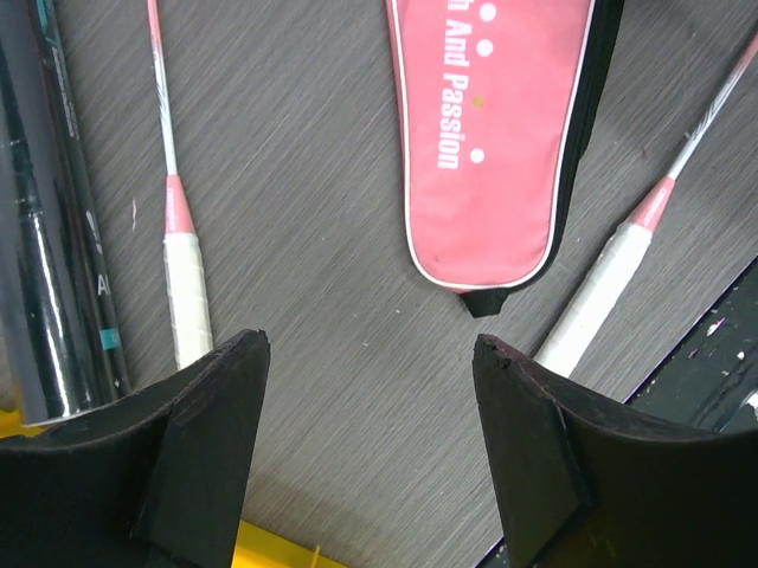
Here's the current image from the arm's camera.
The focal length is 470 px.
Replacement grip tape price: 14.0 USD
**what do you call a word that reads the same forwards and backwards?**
It's called a palindrome.

**Relative to my gripper, is the long black glossy tube at (47, 237) on the left or the right? Answer in a sentence.**
The long black glossy tube at (47, 237) lies to the gripper's left.

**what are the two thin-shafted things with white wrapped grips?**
They look like rackets, probably badminton ones.

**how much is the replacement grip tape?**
The replacement grip tape costs 14.0 USD.

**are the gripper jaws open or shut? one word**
Open

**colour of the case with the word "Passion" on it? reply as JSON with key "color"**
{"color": "pink"}

